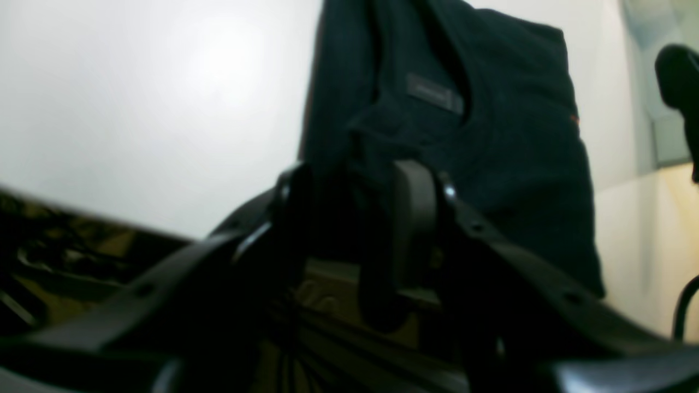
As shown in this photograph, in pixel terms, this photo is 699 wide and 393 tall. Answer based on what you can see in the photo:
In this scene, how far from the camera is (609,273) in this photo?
0.41m

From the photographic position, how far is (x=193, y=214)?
5.36 inches

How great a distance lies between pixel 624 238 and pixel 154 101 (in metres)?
0.61

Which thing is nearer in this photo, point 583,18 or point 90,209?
point 90,209

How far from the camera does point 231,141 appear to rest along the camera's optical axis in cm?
15.0

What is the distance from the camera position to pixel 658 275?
0.52 m

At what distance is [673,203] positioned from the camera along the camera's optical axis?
2.006 ft

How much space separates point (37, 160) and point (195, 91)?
6.7cm

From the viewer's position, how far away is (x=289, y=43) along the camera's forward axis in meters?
0.18

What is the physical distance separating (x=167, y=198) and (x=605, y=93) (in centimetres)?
64.3

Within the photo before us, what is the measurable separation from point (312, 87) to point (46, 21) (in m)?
0.12

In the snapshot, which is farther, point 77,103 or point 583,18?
point 583,18

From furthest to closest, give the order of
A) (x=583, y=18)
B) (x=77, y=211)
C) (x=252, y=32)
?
1. (x=583, y=18)
2. (x=252, y=32)
3. (x=77, y=211)

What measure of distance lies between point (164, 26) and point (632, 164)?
69.1 cm

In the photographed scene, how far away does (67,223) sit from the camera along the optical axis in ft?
0.39

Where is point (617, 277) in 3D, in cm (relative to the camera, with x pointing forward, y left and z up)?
(42.5, -38.1, -11.3)

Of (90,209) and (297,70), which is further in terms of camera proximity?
(297,70)

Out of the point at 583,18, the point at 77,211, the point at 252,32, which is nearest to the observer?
the point at 77,211

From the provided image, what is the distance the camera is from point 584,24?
47.5 cm

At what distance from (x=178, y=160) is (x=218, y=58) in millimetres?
59

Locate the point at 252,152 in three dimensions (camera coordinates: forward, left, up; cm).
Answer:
(15.4, 5.3, 2.5)

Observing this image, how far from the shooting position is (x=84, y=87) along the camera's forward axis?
12.4 centimetres

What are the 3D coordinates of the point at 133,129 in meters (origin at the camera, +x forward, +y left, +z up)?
(0.130, 0.098, 0.031)
